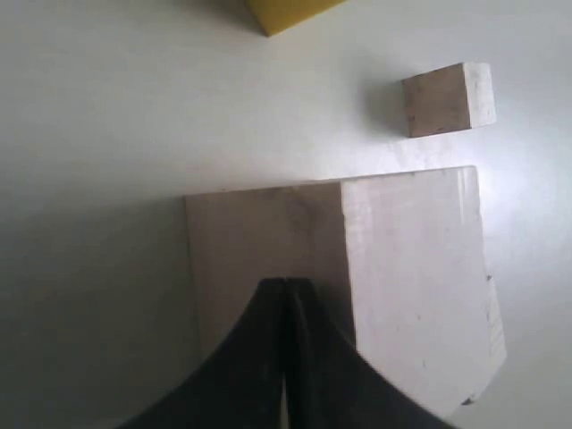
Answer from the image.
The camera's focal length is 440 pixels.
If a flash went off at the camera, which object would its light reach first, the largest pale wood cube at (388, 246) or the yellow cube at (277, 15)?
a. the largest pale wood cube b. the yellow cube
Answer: a
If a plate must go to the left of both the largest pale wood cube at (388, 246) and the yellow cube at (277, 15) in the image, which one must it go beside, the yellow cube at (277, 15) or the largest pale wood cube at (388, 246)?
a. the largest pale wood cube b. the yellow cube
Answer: b
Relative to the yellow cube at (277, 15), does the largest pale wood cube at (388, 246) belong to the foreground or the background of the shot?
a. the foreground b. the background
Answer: a
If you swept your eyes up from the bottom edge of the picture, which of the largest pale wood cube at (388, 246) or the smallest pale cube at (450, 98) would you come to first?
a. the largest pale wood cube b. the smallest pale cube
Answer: a
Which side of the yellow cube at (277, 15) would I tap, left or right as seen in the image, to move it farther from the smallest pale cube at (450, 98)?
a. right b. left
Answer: a
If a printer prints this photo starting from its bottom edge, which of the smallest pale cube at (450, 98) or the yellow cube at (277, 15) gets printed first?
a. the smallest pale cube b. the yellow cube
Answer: a
